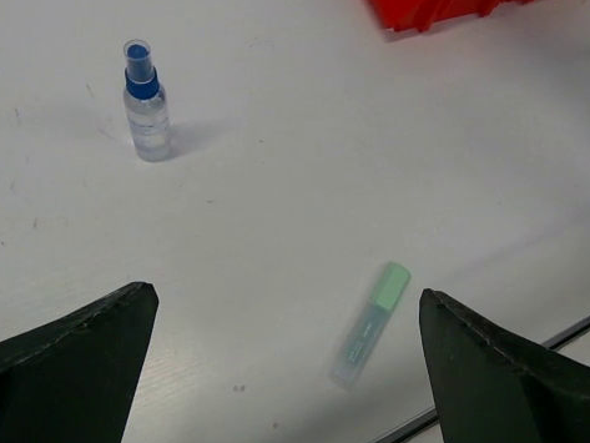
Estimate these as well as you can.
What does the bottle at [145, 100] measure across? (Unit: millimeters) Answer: Maybe 29 mm.
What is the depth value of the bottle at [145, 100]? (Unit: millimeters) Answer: About 351 mm.
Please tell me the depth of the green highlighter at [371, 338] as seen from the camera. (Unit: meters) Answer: Roughly 0.419 m.
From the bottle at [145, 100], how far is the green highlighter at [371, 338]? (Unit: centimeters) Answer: It's about 26.1 cm.
